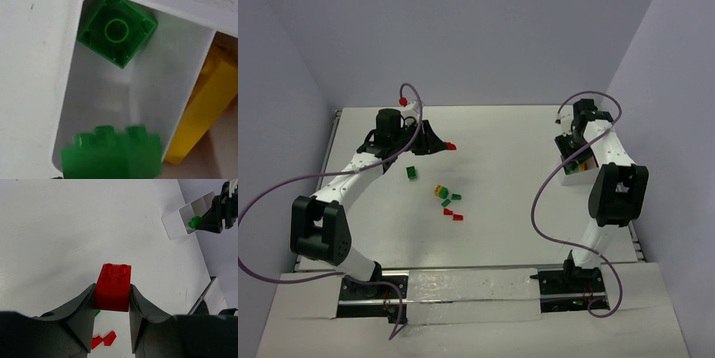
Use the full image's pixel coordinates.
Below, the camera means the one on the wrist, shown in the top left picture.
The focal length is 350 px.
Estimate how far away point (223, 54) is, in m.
0.184
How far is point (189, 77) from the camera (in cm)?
13.9
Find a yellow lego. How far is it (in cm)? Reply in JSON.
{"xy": [206, 104], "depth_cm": 18.2}
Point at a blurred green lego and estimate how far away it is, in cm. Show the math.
Position in the image: (108, 159)
Edge pixels: (60, 160), (162, 160)
Apparent size = 162 − 60 = 102 px
Physical size ≈ 4.2 cm
Depth = focal length × physical size / apparent size = 350 × 4.2 / 102 = 14.4 cm
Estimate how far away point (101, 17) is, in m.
0.183
